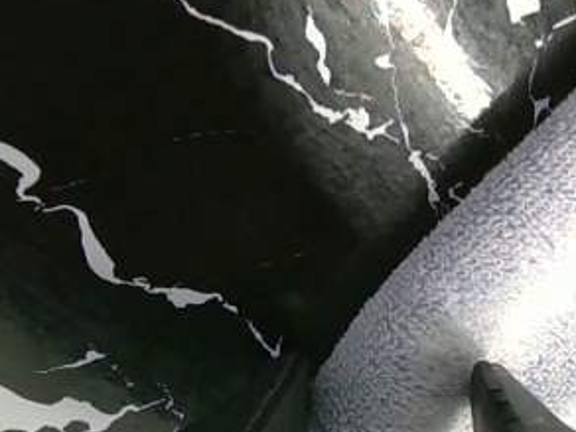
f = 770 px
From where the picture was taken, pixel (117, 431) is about 15.0 centimetres away.
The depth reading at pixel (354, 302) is 14.8 centimetres.
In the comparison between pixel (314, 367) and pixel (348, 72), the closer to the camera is pixel (348, 72).
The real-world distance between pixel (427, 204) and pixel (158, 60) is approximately 5.3 centimetres.
